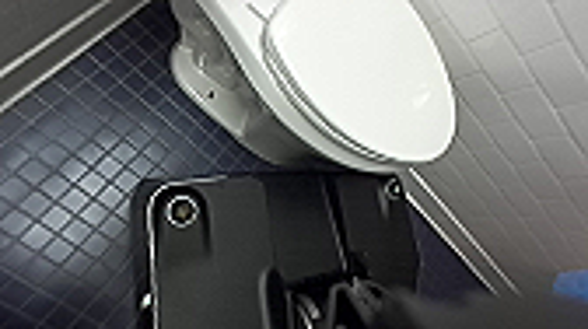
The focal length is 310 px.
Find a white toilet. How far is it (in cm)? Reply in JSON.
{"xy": [316, 75], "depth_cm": 51.3}
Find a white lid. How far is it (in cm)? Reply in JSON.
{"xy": [355, 57], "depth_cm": 55.8}
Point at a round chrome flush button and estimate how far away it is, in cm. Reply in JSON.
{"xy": [183, 208], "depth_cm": 55.5}
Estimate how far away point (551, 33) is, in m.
0.582
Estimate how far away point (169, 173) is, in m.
0.830
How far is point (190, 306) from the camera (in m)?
0.534
